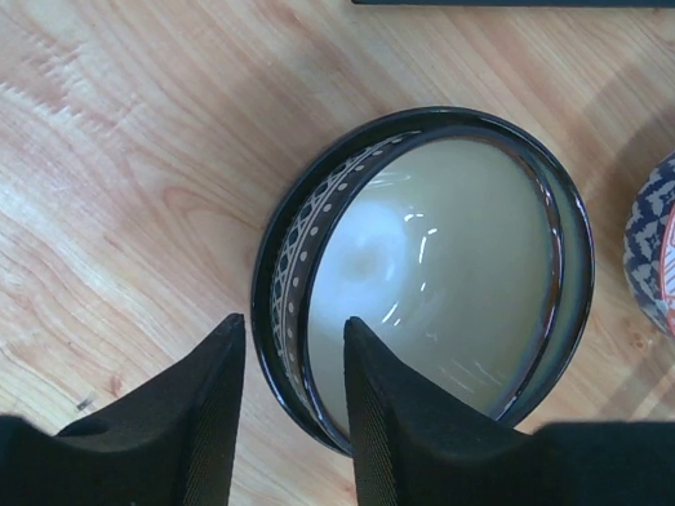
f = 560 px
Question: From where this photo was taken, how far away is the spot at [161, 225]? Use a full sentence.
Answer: The spot at [161, 225] lies at roughly 22.1 centimeters from the camera.

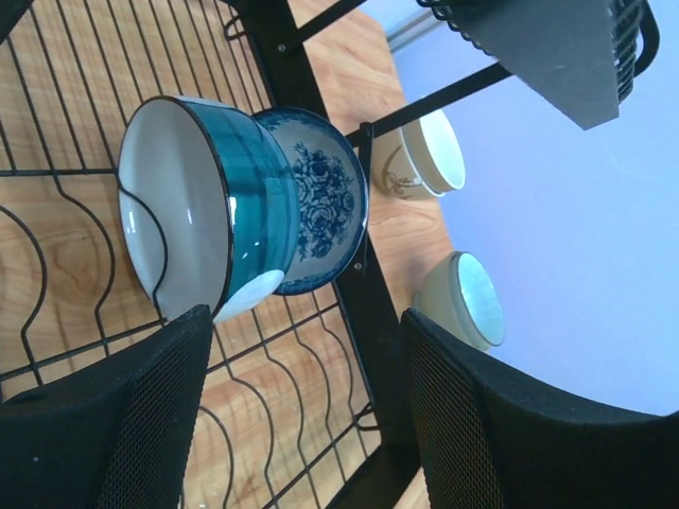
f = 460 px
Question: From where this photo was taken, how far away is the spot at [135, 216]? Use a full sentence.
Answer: The spot at [135, 216] lies at roughly 25.7 centimeters from the camera.

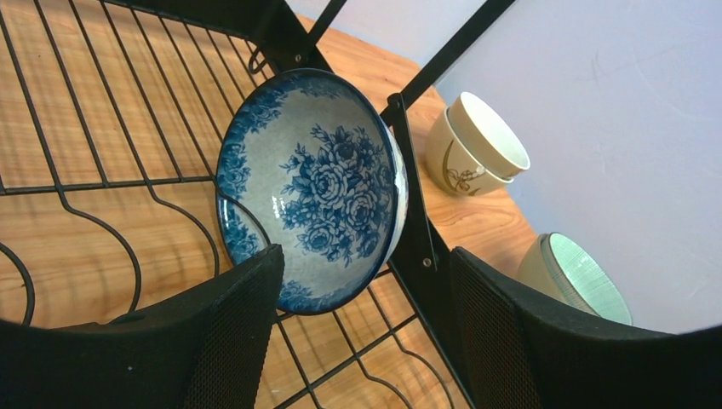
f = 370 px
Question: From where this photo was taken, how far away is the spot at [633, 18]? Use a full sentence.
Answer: The spot at [633, 18] lies at roughly 51.7 centimeters from the camera.

